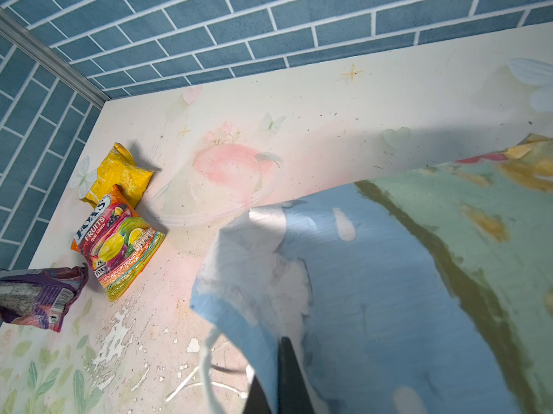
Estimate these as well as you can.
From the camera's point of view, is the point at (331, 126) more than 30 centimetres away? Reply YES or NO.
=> YES
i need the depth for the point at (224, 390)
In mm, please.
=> The depth of the point at (224, 390) is 279 millimetres.
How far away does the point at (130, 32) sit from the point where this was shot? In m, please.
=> The distance between the lens and the point at (130, 32) is 0.465 metres.
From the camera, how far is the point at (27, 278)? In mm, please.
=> The point at (27, 278) appears at a camera distance of 321 millimetres.
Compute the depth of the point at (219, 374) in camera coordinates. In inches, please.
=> Seen from the camera, the point at (219, 374) lies at a depth of 11.3 inches.
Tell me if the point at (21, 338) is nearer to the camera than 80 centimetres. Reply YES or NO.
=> YES
